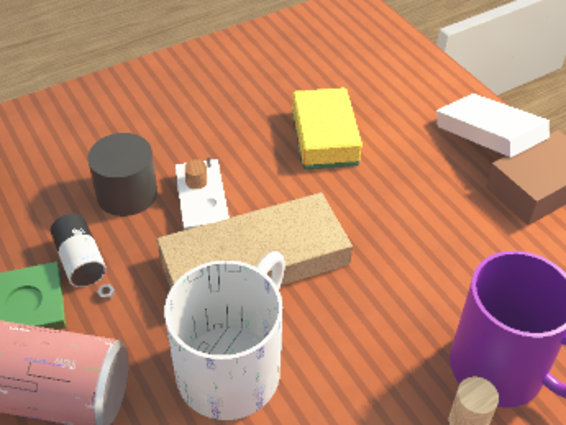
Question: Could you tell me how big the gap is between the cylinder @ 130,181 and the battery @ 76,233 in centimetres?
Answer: 2.8cm

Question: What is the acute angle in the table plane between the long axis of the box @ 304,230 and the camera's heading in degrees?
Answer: 68°

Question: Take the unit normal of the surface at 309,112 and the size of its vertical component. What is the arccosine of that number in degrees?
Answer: 0°

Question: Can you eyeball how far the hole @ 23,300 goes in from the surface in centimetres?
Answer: 0.4cm

